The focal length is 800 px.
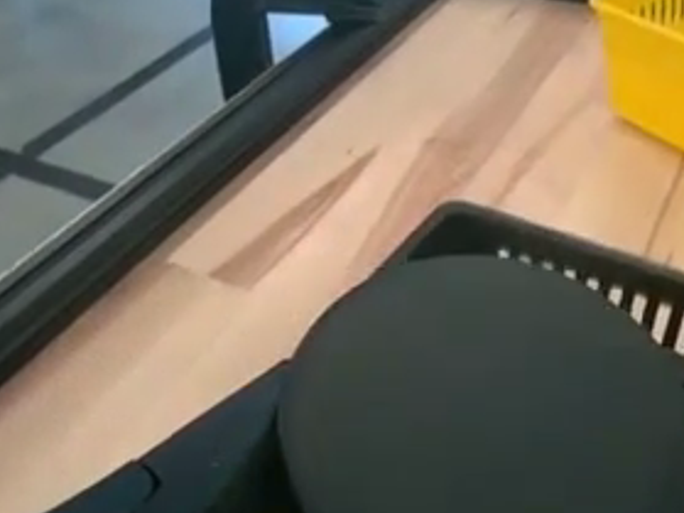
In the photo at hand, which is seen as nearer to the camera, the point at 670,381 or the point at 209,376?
the point at 670,381

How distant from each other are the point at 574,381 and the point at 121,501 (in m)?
0.05

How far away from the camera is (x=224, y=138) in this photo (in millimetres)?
359

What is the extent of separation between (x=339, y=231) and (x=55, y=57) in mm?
2456

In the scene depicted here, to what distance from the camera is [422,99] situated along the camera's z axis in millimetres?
396

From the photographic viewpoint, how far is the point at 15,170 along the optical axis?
2.04 meters

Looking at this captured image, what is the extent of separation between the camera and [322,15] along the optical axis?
1.424ft

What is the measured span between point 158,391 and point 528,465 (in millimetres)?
201

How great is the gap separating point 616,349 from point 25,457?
21.0 centimetres

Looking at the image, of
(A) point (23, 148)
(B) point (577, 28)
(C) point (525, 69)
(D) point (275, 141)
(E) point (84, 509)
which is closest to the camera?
(E) point (84, 509)

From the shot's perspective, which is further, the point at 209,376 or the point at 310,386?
the point at 209,376

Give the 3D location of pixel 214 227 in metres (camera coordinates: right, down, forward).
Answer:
(-0.051, -0.012, 0.329)

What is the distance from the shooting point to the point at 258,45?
1.505ft

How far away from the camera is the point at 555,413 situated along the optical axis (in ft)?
0.27

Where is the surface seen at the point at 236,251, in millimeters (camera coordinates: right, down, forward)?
(-40, -2, 315)

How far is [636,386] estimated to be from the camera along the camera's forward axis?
0.277 ft

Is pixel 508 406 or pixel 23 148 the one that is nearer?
pixel 508 406

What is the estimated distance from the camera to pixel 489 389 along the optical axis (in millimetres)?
84

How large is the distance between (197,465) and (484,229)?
0.16 meters

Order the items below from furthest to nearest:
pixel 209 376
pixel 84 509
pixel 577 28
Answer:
pixel 577 28, pixel 209 376, pixel 84 509

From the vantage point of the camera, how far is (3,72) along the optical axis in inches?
97.64

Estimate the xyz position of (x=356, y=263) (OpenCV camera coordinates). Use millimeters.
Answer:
(6, 3, 303)
